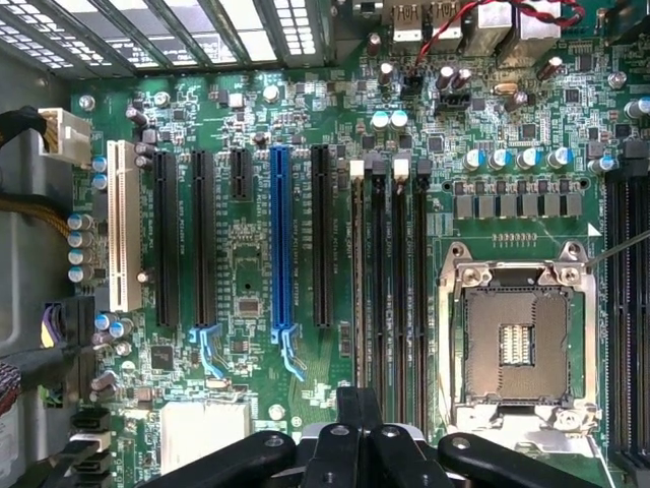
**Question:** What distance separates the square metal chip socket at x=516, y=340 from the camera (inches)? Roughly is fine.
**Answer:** 8

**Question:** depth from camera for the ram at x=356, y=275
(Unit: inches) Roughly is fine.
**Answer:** 8

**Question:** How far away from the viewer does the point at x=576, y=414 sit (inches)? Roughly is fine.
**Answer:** 8

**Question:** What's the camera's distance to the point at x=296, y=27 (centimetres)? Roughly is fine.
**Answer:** 17

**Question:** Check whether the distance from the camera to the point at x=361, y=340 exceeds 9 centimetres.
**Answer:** Yep.

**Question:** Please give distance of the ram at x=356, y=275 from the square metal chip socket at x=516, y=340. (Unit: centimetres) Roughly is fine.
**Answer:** 9

